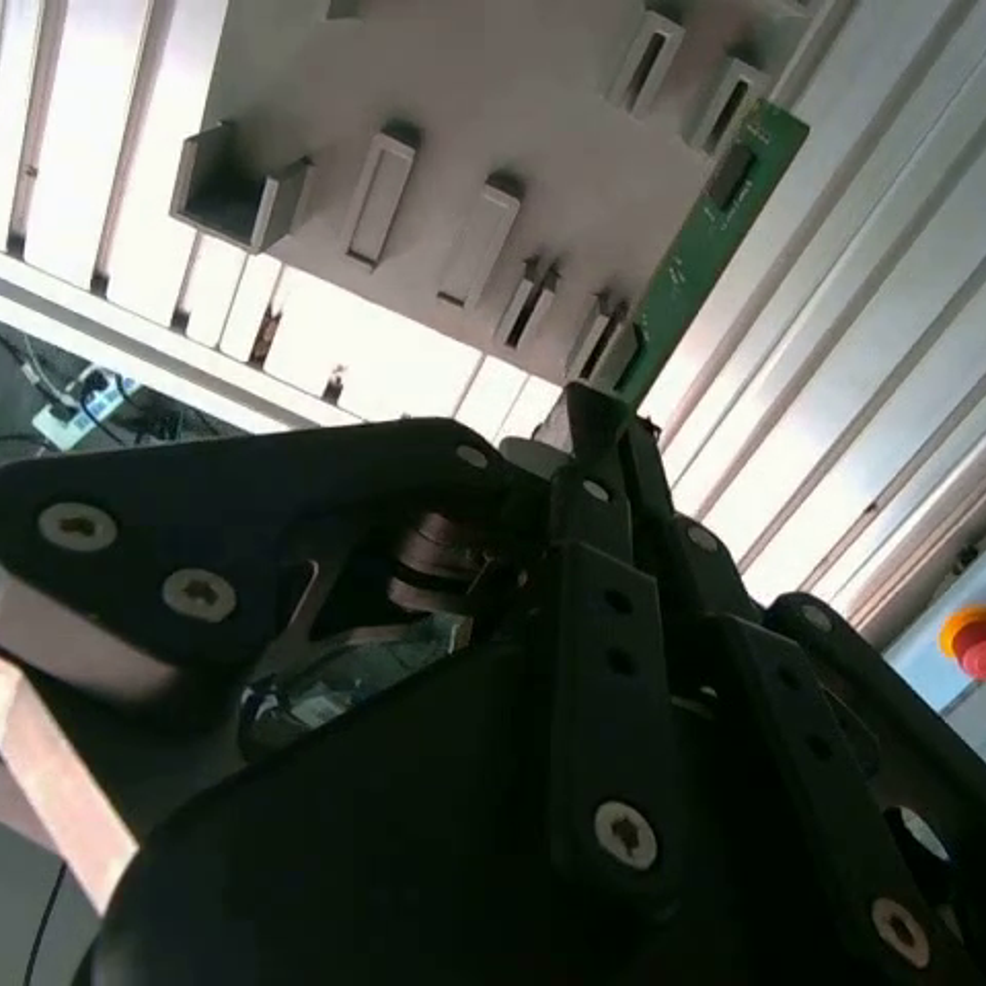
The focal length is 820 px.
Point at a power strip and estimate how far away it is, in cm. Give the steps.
Position in the image: (60, 422)
Edge pixels: (67, 385), (101, 421)
Size in pixels = √((101 - 67)² + (421 - 385)²) = 50 px
True size ≈ 7.6 cm
Depth = focal length × true size / size in pixels = 820 × 7.6 / 50 = 124.6 cm
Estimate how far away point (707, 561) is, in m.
0.13
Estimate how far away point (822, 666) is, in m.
0.12
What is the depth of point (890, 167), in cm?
34.2
